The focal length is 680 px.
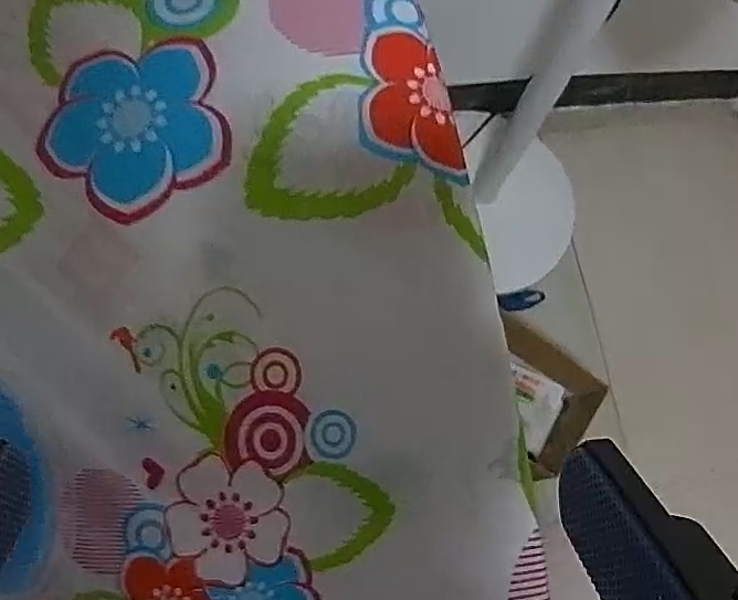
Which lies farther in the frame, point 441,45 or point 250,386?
point 441,45

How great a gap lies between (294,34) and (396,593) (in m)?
0.223

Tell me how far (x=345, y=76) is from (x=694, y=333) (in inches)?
37.95

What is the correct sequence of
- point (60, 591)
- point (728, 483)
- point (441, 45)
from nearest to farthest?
point (60, 591) < point (441, 45) < point (728, 483)

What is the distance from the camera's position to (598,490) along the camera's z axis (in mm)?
105

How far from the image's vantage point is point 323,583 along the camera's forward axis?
0.210m

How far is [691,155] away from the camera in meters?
1.144

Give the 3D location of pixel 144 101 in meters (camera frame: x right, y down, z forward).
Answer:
(-0.091, -0.081, 0.259)

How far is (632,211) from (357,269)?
0.981 meters

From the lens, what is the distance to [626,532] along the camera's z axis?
9.4 cm

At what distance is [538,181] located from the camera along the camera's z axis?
1.037 metres

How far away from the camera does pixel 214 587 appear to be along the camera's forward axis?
0.678 ft

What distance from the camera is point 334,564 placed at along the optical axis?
0.212 meters

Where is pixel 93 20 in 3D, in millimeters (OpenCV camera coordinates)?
(-123, -126, 270)

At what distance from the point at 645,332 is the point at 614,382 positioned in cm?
10.3

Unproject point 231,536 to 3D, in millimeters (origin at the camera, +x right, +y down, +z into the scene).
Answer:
(-44, 79, 213)

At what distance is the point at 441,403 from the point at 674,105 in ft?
3.827

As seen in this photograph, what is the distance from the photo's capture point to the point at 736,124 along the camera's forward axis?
3.850ft

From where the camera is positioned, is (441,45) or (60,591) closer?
(60,591)

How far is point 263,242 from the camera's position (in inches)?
9.61

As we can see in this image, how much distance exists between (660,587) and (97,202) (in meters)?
0.230

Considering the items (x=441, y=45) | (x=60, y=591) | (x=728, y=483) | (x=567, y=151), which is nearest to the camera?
(x=60, y=591)

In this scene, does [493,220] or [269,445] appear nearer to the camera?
[269,445]
